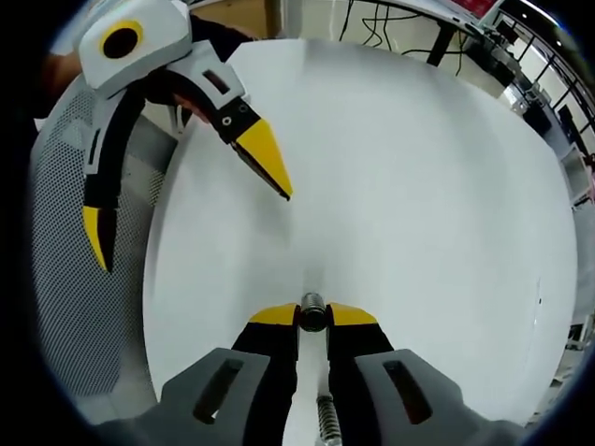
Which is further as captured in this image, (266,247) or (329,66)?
(329,66)

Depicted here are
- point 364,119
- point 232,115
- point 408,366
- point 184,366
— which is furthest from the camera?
point 364,119

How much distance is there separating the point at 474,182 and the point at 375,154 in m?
0.14

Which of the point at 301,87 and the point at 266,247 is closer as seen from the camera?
the point at 266,247

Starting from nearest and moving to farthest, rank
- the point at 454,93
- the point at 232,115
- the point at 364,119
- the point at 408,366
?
1. the point at 408,366
2. the point at 232,115
3. the point at 364,119
4. the point at 454,93

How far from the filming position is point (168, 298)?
0.15 m

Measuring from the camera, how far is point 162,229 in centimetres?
16.8

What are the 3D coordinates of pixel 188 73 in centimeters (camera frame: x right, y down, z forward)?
(-7.0, -9.3, 8.3)

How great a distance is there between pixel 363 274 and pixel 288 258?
0.202 ft

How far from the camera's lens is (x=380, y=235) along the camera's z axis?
15.8cm

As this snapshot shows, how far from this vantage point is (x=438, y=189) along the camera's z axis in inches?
6.61

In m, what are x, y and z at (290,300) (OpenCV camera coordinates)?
(-0.006, 0.061, 0.147)

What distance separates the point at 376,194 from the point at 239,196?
0.12 metres

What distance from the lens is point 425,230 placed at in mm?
157

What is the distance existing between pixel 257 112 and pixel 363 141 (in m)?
0.12

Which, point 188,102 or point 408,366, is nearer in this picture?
point 408,366

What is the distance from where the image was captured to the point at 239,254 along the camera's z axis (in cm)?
15.8

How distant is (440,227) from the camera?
157 millimetres

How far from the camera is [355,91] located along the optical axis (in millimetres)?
210

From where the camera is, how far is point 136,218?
0.17 m

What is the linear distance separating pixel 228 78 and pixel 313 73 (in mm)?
190

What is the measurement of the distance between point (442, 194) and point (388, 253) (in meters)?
0.09

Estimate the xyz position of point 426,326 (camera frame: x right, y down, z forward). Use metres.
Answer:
(0.114, 0.095, 0.132)
